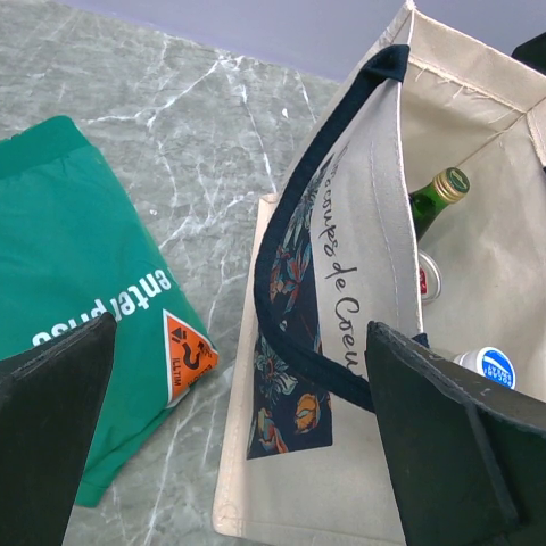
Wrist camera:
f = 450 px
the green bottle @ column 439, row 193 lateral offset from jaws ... 15 cm to the right
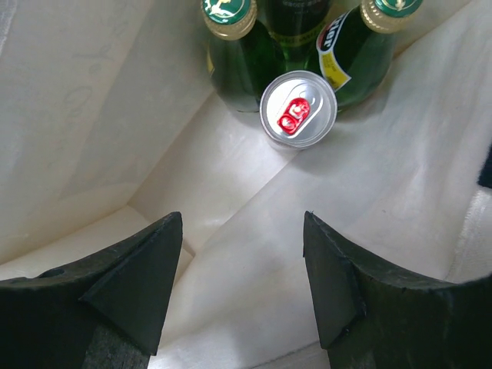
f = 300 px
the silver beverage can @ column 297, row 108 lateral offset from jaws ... 4 cm to the right
